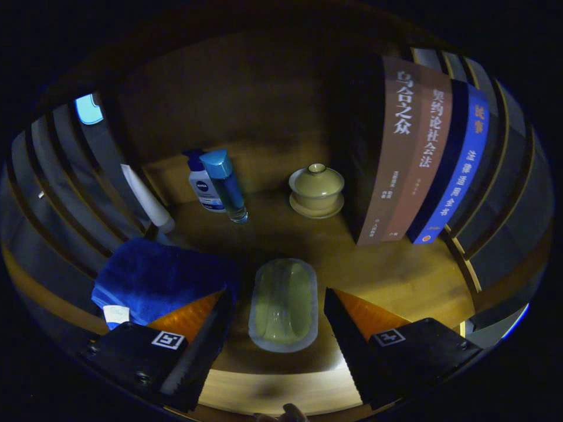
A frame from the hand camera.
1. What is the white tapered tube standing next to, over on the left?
The blue folded cloth
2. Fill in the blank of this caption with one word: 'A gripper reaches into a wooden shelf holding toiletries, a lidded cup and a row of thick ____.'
Books
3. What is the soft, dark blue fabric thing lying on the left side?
It looks like a folded towel.
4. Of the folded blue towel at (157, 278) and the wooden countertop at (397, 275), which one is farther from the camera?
wooden countertop
